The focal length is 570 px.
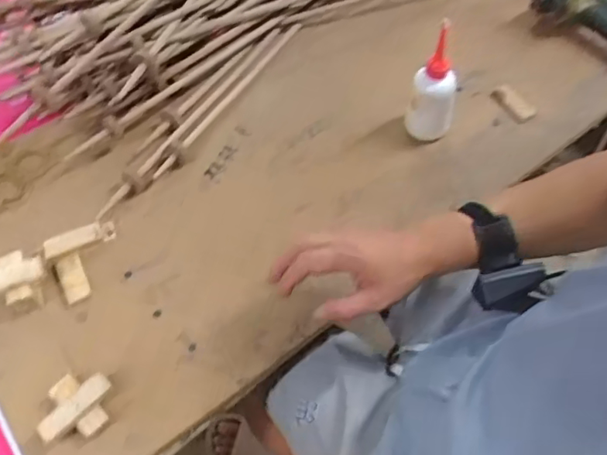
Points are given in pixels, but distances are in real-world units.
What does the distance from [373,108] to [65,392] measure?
53.8 centimetres

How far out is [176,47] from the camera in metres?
0.787

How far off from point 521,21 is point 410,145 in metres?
0.263

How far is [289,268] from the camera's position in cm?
55.9

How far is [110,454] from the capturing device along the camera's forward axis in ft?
1.912

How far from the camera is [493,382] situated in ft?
1.455

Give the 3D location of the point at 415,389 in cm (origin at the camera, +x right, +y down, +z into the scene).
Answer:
(10.4, 15.1, 53.0)

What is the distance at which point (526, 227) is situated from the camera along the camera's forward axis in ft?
1.830

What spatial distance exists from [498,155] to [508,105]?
0.281 ft

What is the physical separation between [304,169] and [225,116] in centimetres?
14.1

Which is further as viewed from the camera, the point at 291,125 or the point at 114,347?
the point at 291,125

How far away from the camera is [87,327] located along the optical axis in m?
0.650

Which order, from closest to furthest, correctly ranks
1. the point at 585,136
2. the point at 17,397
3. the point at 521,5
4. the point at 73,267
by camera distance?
1. the point at 17,397
2. the point at 73,267
3. the point at 585,136
4. the point at 521,5

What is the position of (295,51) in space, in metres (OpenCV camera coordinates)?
(-0.012, -0.264, 0.857)

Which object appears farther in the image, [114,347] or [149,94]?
[149,94]

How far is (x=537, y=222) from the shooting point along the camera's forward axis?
553mm

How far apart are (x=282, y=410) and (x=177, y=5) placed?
58.4 cm

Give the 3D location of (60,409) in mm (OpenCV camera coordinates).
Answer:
(-244, 183, 573)

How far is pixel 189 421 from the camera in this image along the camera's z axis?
23.57 inches

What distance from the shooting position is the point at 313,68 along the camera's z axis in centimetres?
86.2

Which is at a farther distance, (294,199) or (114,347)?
(294,199)

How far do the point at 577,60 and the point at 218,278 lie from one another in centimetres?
58.7

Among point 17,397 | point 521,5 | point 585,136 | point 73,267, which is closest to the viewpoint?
point 17,397
